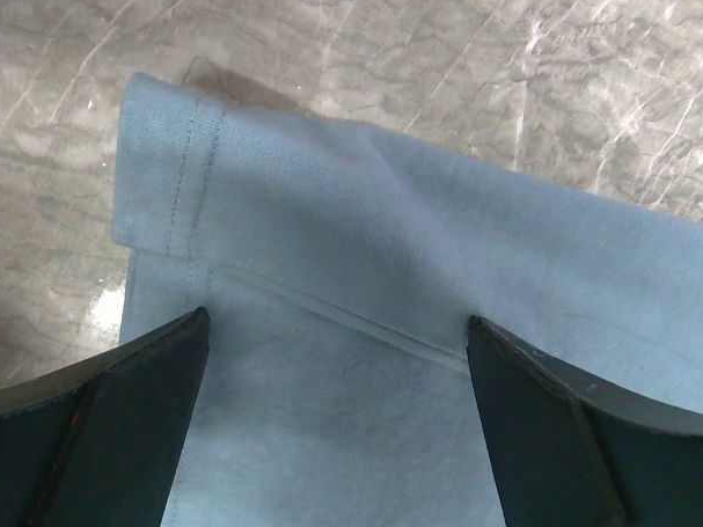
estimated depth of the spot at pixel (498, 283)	16.1 centimeters
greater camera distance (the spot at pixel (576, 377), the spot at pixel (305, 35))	the spot at pixel (305, 35)
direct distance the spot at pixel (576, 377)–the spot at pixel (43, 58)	17.0 centimeters
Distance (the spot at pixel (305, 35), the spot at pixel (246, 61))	2.1 centimeters
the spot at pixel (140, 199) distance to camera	14.0 centimeters
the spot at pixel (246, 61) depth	14.3 centimeters
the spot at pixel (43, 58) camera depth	13.7 centimeters
